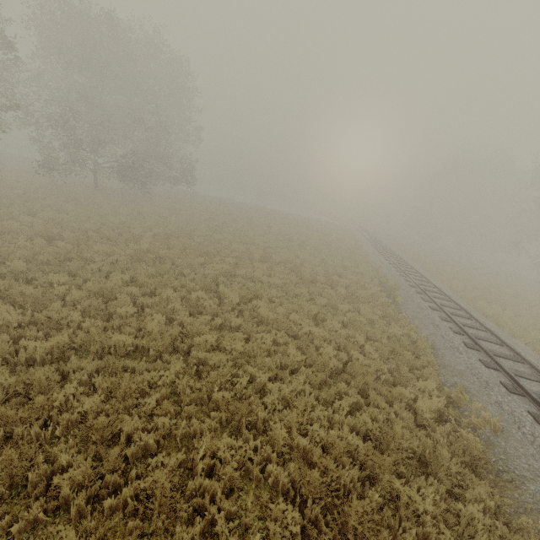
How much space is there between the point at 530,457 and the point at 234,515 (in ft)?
21.5

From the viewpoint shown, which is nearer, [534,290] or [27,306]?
[27,306]

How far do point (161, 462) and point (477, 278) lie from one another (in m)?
31.6

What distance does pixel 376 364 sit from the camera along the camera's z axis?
339 inches

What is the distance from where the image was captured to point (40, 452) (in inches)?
165

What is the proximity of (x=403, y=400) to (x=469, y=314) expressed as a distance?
31.8 feet

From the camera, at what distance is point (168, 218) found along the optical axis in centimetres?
2186

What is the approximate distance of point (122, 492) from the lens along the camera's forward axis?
12.8 feet

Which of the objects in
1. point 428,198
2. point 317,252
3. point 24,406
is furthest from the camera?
point 428,198

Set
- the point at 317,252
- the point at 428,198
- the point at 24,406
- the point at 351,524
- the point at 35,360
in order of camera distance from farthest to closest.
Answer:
1. the point at 428,198
2. the point at 317,252
3. the point at 35,360
4. the point at 24,406
5. the point at 351,524

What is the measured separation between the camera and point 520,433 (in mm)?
6648

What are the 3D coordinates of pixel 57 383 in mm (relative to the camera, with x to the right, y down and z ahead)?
(-4295, 2297, 5465)

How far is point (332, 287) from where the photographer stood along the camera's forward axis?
50.3ft

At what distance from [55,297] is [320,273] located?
13.2 meters

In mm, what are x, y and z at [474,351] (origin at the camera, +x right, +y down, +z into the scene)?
(7714, 3070, 10180)

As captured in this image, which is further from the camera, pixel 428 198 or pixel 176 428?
pixel 428 198

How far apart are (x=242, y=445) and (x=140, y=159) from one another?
3065 centimetres

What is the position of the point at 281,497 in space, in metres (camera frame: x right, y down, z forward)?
(0.19, 3.88, 4.61)

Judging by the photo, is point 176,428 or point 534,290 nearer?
point 176,428

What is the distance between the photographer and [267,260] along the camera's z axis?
16969 millimetres

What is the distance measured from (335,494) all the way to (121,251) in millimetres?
12627
